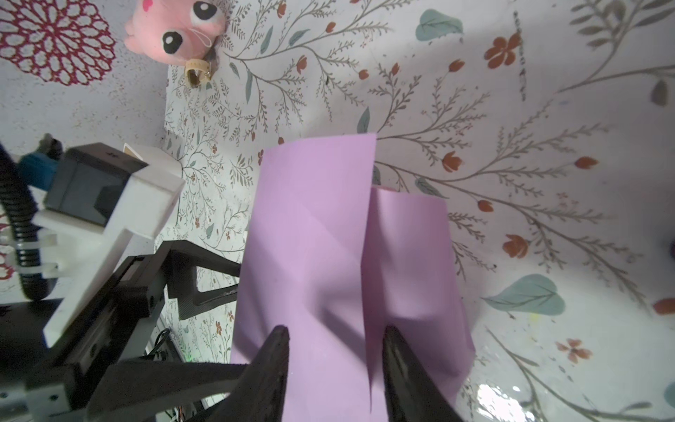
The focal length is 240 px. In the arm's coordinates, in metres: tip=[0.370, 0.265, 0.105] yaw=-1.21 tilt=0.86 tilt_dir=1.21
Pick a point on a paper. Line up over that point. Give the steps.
Paper: pixel (314, 238)
Going straight down, the gripper lands at: (340, 335)
Error right in the image ≈ -0.010 m
Error up in the image ≈ 0.037 m
Image right, in the arm's axes = (cos(yaw), sin(yaw)) = (cos(-1.21), sin(-1.21)) = (0.353, -0.936)
Image up, in the arm's axes = (-sin(yaw), cos(yaw)) = (0.936, 0.353)
Move = error right · image right + error up · image up = -0.010 · (0.353, -0.936) + 0.037 · (0.936, 0.353) = (0.031, 0.022) m
Goal = tip + move = (0.370, 0.265) + (0.031, 0.022) = (0.401, 0.287) m
Length of the move = √(0.031² + 0.022²) = 0.038 m
Already lined up (within 0.02 m)? 0.038 ≥ 0.02, so no
